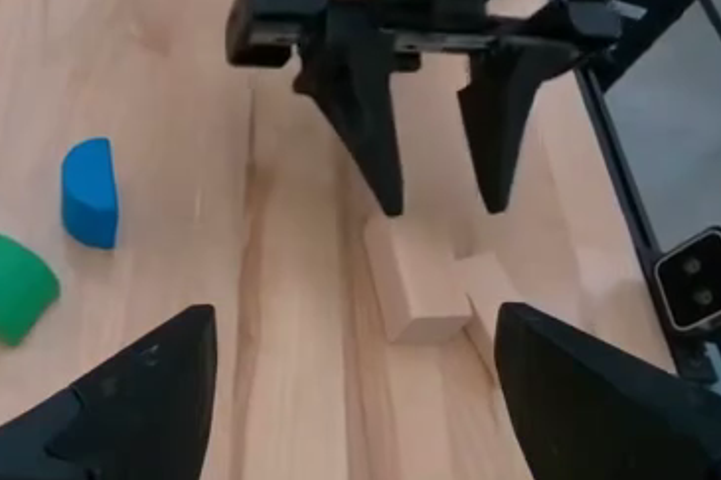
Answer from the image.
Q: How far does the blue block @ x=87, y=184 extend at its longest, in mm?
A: 43
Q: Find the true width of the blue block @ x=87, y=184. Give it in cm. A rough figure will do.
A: 2
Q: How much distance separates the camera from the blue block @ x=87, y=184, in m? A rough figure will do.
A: 0.25
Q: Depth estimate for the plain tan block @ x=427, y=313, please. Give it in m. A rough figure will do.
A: 0.27
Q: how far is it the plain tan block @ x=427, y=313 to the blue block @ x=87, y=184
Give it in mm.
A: 149
